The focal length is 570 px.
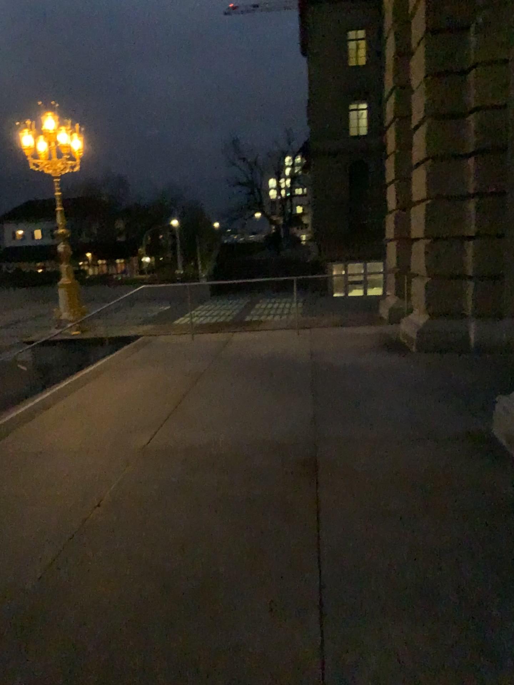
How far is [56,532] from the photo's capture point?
318 centimetres

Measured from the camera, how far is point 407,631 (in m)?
2.26

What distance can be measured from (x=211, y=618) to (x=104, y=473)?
5.90 ft

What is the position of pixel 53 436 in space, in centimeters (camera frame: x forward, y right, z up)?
(482, -171, -85)

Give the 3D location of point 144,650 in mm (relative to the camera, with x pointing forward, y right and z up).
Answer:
(2230, -435, -1232)

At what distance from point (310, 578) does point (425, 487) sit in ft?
3.86

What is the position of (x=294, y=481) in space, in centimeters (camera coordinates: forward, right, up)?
(369, 25, -95)

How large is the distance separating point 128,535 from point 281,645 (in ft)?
3.92

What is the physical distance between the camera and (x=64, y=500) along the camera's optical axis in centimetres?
358

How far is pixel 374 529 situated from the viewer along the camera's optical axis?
3.02m

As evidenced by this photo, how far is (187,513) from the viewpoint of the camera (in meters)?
3.33

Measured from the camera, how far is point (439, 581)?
2564mm

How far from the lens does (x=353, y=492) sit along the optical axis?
3477 mm

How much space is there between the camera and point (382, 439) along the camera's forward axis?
4.33 meters

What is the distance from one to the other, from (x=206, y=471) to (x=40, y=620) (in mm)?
1616

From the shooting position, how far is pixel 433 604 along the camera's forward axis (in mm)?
2406
